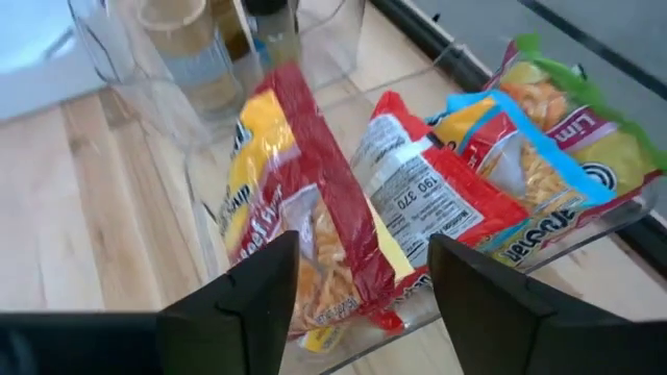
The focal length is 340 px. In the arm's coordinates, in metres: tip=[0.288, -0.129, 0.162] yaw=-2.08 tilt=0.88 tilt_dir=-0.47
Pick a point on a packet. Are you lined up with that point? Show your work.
Packet: pixel (293, 186)
Going straight down, the gripper lands at: (363, 275)
Offset right in the image ≈ -0.029 m
Offset up in the image ≈ 0.036 m
Image right, in the arm's axes = (cos(yaw), sin(yaw)) = (cos(-2.08), sin(-2.08)) = (-0.487, -0.873)
Image up, in the arm's axes = (-sin(yaw), cos(yaw)) = (0.873, -0.487)
Move = offset right × image right + offset up × image up = -0.029 × (-0.487, -0.873) + 0.036 × (0.873, -0.487) = (0.046, 0.008) m
Target = tip + move = (0.288, -0.129) + (0.046, 0.008) = (0.334, -0.121) m
Distance to move = √(0.046² + 0.008²) = 0.047 m
Lined up (within 0.02 m)? 0.047 ≥ 0.02, so no
